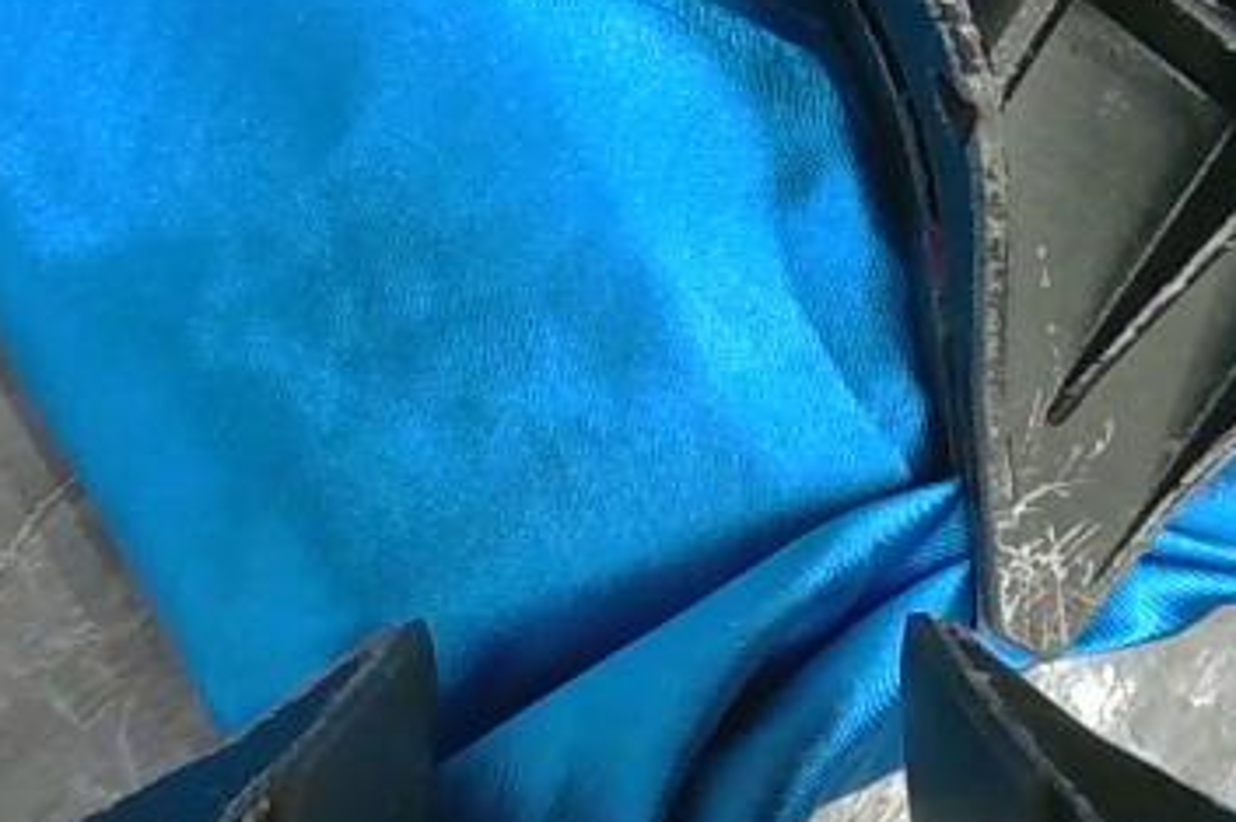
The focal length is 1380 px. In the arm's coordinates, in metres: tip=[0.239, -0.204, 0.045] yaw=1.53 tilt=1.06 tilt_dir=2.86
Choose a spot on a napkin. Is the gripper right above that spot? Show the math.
Napkin: at (383, 204)
Where the gripper would land: (597, 661)
Error right in the picture ~ -0.027 m
Error up in the picture ~ 0.057 m
Picture right, in the arm's axes = (cos(yaw), sin(yaw)) = (cos(1.53), sin(1.53)) = (0.041, 0.999)
Picture up, in the arm's axes = (-sin(yaw), cos(yaw)) = (-0.999, 0.041)
Move = error right * picture right + error up * picture up = -0.027 * (0.041, 0.999) + 0.057 * (-0.999, 0.041) = (-0.058, -0.025) m
Target = tip + move = (0.239, -0.204) + (-0.058, -0.025) = (0.181, -0.229) m
Length of the move = sqrt((-0.058)**2 + (-0.025)**2) = 0.063 m
Lined up (within 0.02 m)? 0.063 >= 0.02, so no
